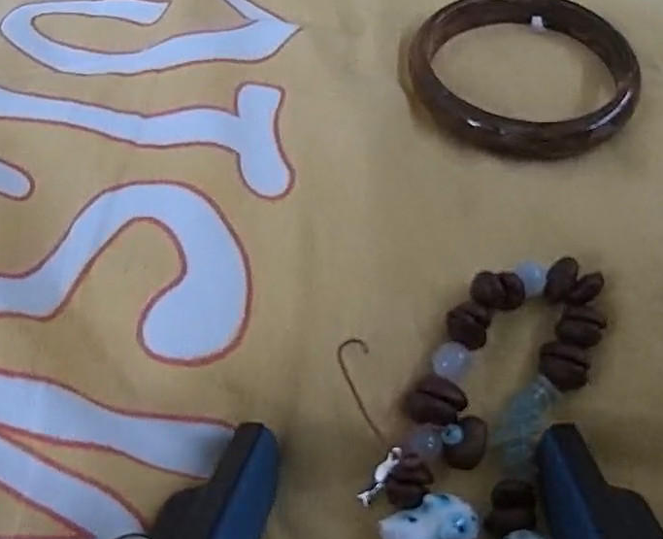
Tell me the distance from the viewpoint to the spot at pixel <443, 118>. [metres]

0.159 metres

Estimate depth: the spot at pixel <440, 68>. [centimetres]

17.3 centimetres

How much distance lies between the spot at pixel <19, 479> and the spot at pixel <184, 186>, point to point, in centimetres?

7.6 centimetres

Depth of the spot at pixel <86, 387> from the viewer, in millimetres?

105 millimetres

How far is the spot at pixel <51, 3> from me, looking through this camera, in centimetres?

18.9 centimetres

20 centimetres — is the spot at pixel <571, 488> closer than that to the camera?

yes

